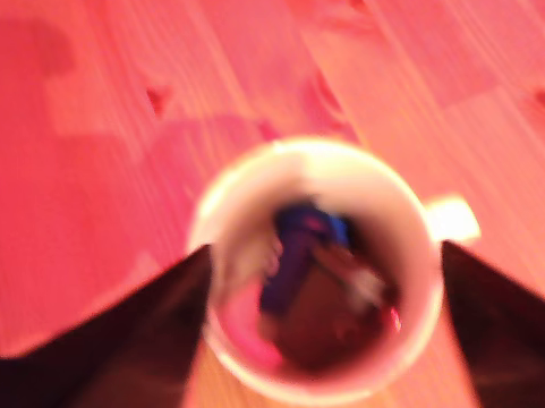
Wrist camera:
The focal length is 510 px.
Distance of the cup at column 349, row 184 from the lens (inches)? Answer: Approximately 7.5 in.
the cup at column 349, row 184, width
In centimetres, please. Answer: Approximately 8.3 cm.
